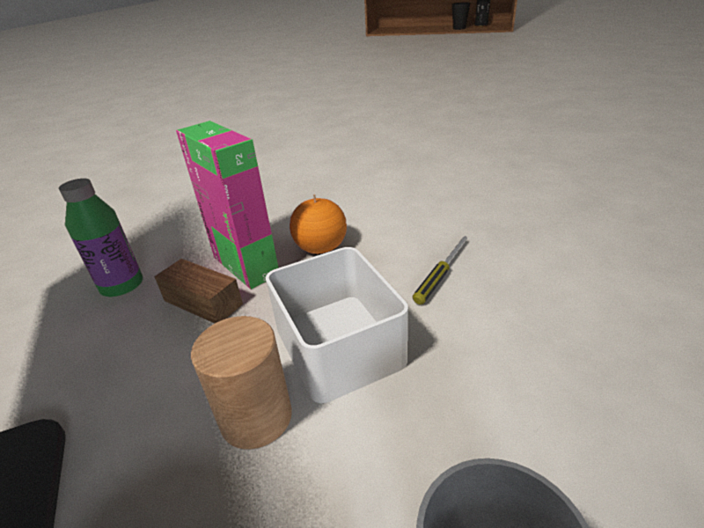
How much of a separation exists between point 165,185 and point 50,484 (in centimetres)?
53.8

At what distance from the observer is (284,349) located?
0.425 meters

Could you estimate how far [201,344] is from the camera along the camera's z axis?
316mm

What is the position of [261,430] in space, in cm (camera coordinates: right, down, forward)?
(-6.8, 12.5, 33.2)

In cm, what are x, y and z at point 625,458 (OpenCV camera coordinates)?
(19.6, 14.0, 31.7)

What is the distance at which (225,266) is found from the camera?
53.9 cm

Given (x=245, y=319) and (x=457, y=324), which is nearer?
(x=245, y=319)

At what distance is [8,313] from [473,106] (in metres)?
0.930

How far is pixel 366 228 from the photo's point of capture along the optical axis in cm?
59.8

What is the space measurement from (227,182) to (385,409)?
0.257 meters

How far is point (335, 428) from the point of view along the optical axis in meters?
0.352

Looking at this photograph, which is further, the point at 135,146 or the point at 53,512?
the point at 135,146

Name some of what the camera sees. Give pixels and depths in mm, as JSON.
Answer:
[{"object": "cylinder", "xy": [243, 380], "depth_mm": 297}, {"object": "bottle", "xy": [99, 239], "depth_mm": 470}, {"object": "block", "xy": [199, 290], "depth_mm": 452}, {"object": "bin", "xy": [333, 311], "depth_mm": 460}]

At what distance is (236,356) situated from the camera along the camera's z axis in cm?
30.4

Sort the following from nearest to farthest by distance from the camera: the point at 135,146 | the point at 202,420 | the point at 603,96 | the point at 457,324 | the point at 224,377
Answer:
the point at 224,377 < the point at 202,420 < the point at 457,324 < the point at 135,146 < the point at 603,96

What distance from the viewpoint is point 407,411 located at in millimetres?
361

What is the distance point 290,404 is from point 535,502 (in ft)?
0.668

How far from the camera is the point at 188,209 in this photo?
67.6cm
